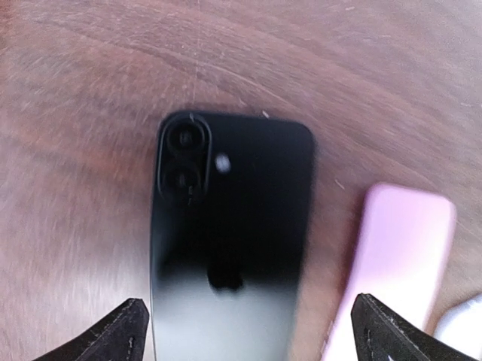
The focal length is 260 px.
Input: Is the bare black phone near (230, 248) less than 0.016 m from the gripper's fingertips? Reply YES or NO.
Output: NO
